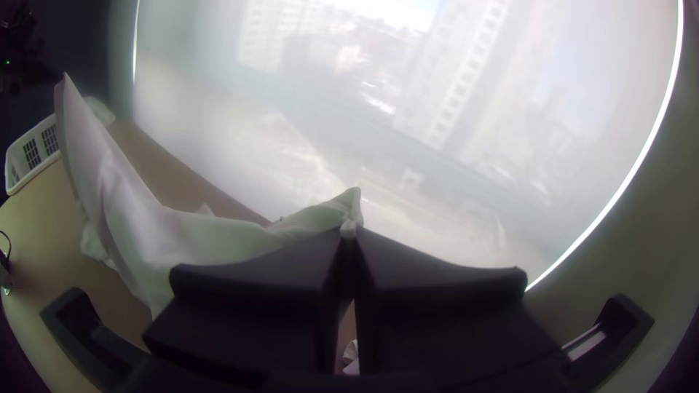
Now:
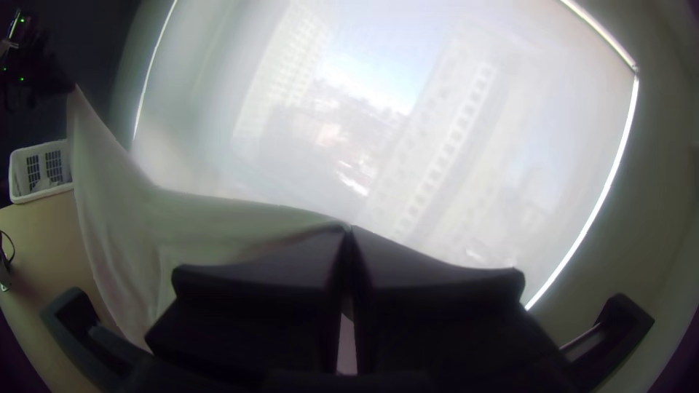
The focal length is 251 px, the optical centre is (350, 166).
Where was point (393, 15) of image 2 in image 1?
out of view
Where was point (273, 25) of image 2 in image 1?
out of view
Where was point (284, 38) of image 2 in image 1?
out of view
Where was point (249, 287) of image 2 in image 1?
on the gripper
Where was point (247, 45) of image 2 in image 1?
out of view
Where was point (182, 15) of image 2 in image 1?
out of view
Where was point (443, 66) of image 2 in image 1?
out of view
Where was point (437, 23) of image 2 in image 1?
out of view
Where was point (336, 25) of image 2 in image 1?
out of view
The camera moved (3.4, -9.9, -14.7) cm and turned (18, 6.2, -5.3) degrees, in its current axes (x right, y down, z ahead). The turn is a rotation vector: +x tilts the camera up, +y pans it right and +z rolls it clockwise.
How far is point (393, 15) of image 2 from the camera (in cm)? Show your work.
Match in image 1: out of view, so can't triangulate
Estimated depth: about 58.9 cm
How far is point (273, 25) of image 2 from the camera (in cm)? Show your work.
Match in image 1: out of view, so can't triangulate
Estimated depth: about 68.6 cm
